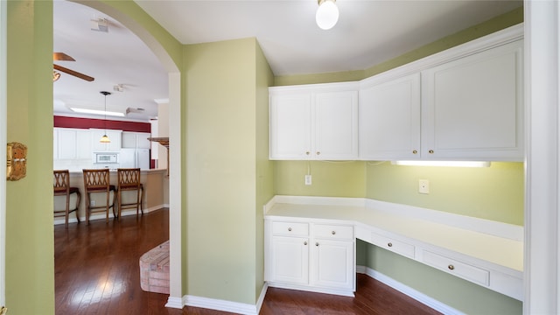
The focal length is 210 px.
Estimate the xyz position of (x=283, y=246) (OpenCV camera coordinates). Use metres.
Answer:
(0.04, 0.87, 2.09)

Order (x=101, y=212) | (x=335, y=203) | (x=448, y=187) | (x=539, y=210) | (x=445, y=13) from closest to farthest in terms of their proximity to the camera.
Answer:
(x=539, y=210), (x=445, y=13), (x=448, y=187), (x=335, y=203), (x=101, y=212)

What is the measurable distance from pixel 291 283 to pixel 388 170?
1.55 m

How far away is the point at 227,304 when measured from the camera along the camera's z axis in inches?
75.0

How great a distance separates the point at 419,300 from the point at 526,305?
2063 millimetres

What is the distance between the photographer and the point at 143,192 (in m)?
4.85

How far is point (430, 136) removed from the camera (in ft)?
5.58

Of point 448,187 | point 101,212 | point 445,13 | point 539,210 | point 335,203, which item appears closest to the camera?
point 539,210

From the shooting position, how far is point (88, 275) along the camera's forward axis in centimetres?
241

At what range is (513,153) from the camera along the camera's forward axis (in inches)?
53.4

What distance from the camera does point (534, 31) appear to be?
0.40 meters

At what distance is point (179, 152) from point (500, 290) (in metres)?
2.48

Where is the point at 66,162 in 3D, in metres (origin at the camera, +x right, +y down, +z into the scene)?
(-6.16, 0.14, 6.13)

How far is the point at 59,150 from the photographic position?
595 cm

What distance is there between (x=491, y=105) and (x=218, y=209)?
221 centimetres

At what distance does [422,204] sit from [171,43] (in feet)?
8.95

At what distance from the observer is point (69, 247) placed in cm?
308

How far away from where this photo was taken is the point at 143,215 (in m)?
4.66

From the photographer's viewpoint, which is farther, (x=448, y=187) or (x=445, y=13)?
(x=448, y=187)

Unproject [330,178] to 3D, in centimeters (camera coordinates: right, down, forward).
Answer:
(61, 26, 257)

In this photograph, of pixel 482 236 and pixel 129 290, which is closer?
pixel 482 236

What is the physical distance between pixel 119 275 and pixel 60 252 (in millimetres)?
1264
